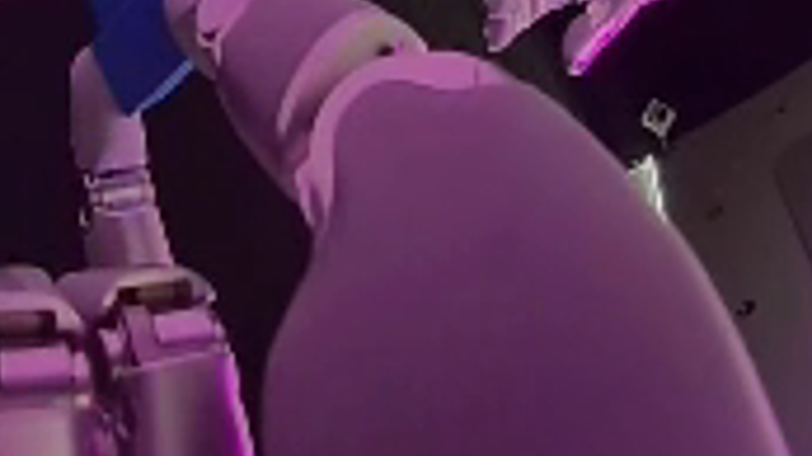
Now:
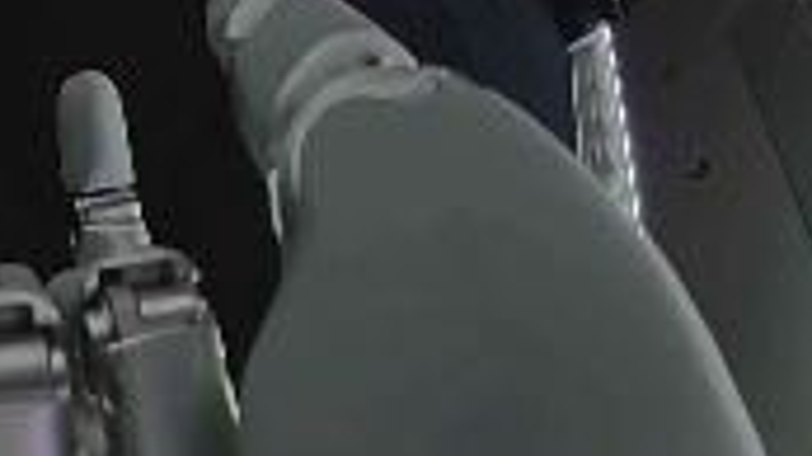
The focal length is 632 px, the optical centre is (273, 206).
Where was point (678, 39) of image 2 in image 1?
[724, 176]
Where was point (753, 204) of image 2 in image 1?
[799, 345]
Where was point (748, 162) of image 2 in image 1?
[794, 302]
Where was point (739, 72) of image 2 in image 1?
[785, 213]
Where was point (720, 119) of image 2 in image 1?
[767, 260]
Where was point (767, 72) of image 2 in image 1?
out of view
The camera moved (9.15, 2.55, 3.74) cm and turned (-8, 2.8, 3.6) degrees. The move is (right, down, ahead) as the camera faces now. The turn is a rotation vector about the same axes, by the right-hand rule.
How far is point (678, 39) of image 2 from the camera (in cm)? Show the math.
Match in image 1: (724, 176)
Lens distortion: too large to triangulate
Depth ≈ 217.3 cm
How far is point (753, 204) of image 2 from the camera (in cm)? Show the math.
Match in image 1: (799, 345)
Lens distortion: too large to triangulate
Depth ≈ 152.0 cm
